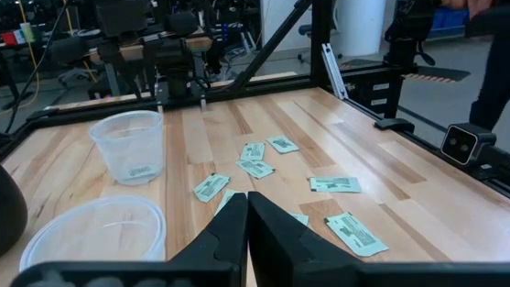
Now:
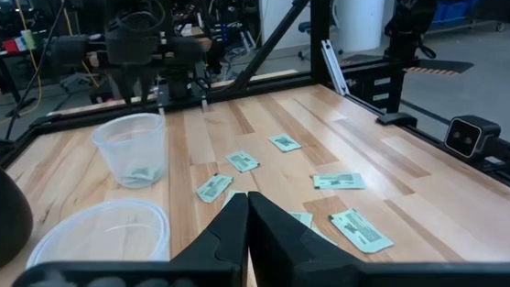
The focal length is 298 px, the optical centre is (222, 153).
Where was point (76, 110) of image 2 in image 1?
[73, 105]
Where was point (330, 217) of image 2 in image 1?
[326, 220]
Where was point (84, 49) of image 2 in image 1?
[84, 45]
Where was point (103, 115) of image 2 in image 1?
[101, 111]
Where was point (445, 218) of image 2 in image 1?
[439, 224]
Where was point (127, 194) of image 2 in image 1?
[123, 191]
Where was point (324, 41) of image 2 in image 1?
[324, 45]
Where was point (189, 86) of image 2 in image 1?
[188, 85]
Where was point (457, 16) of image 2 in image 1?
[456, 24]
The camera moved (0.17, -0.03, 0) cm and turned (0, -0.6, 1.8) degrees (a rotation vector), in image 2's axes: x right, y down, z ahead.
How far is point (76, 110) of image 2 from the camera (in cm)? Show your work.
Match in image 1: (73, 105)
Lens distortion: small
Corrected for the turn = (73, 105) rotated by (0, 0.6, -1.8) degrees = (75, 110)
Shift in x = 75 − 76 = -1 px, too small to triangulate
Estimated depth ≈ 81.4 cm
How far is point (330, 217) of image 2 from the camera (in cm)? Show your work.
Match in image 1: (326, 220)
Lens distortion: small
Corrected for the turn = (326, 220) rotated by (0, 0.6, -1.8) degrees = (332, 217)
Shift in x = 332 − 330 = 2 px, too small to triangulate
Estimated depth ≈ 33.7 cm
